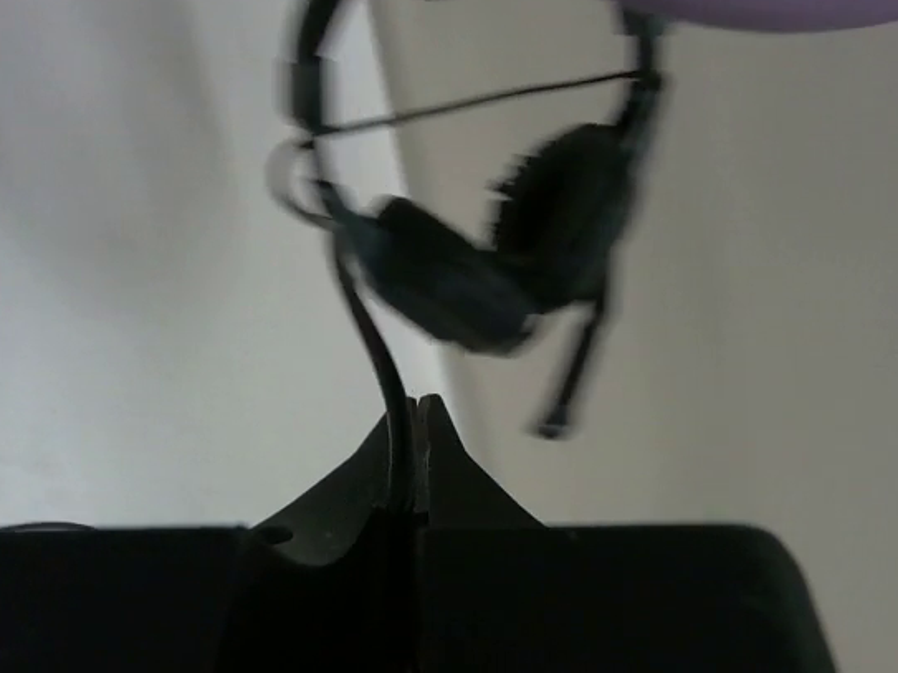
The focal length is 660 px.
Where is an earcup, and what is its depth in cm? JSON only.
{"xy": [561, 212], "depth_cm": 29.0}
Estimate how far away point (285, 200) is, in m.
0.548
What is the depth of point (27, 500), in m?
0.404
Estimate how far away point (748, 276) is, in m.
0.477
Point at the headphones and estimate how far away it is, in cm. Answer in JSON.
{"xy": [480, 298], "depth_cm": 28.1}
